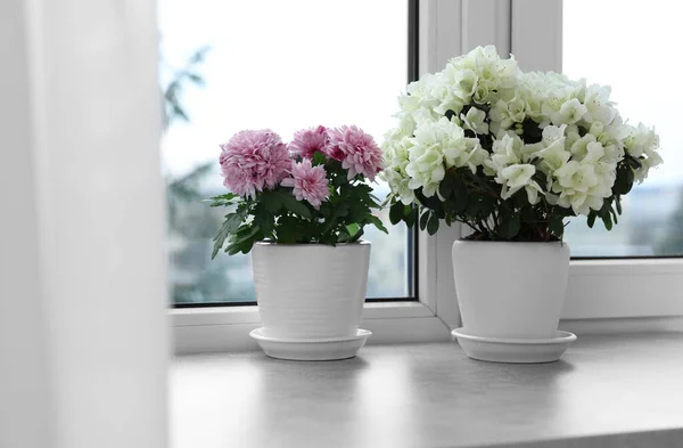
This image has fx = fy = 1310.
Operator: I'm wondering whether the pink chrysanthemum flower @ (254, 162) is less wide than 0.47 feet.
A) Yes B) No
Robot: A
